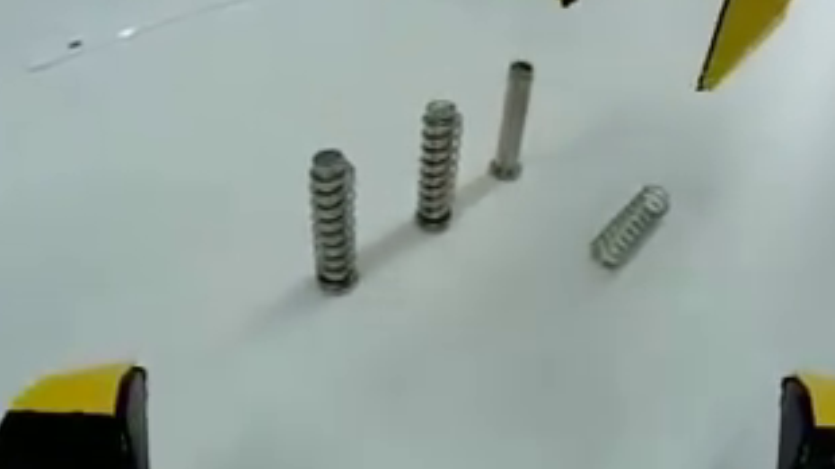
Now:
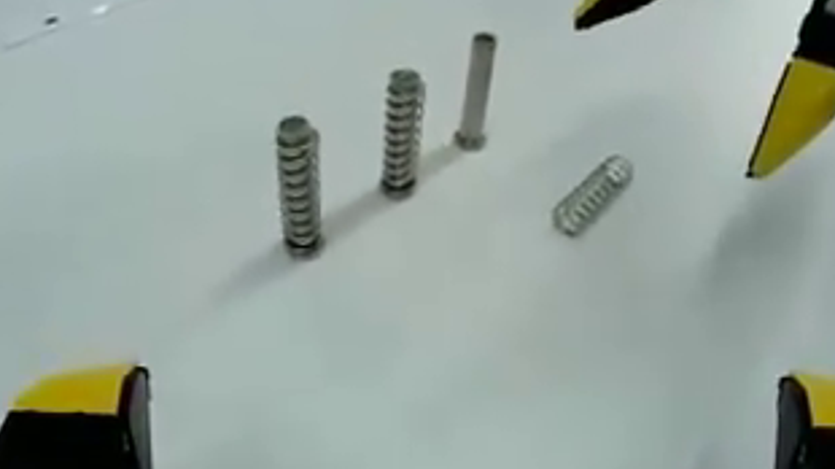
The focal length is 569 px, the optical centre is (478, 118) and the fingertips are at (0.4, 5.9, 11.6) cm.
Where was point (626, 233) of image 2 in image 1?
[663, 264]
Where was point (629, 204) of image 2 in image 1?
[665, 234]
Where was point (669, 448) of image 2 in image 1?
out of view
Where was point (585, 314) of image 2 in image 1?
[624, 349]
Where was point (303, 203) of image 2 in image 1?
[337, 238]
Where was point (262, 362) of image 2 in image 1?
[293, 400]
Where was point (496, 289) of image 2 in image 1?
[535, 326]
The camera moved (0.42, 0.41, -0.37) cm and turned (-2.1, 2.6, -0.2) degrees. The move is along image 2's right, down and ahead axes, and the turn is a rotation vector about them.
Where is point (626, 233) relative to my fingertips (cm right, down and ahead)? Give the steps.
Match in image 1: (663, 264)
Lens distortion: small
With the camera's turn undone = (663, 264) rotated by (2.1, -2.6, 0.2) degrees = (633, 241)
Shift in y = 241 - 233 = 8 px, too small to triangulate
Depth by eye ≈ 24.7 cm
Right of the camera ≈ 6.7 cm
Down from the camera ≈ 5.2 cm
Offset = (right, down, depth) - fingertips = (6.7, 5.2, 24.7) - (0.4, 5.9, 11.6) = (6.3, -0.7, 13.1) cm
Between the fingers? no
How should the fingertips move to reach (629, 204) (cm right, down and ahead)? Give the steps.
Match in image 1: (665, 234)
Lens distortion: small
With the camera's turn undone = (665, 234) rotated by (2.1, -2.6, 0.2) degrees = (635, 212)
Shift in y = 212 - 204 = 8 px, too small to triangulate
Depth by eye ≈ 26.6 cm
Right of the camera ≈ 7.3 cm
Down from the camera ≈ 4.2 cm
Offset = (right, down, depth) - fingertips = (7.3, 4.2, 26.6) - (0.4, 5.9, 11.6) = (6.9, -1.7, 15.0) cm
Between the fingers? no
